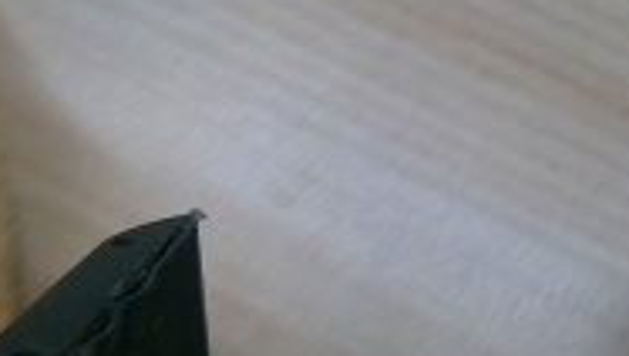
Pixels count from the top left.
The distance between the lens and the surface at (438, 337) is 12.3 cm.
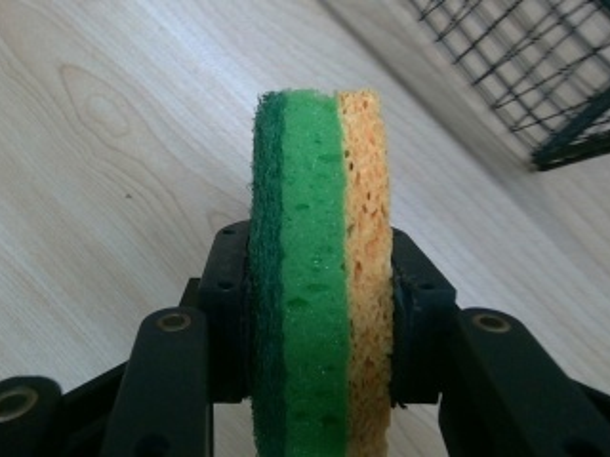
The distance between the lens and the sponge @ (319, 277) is 7.3 cm.
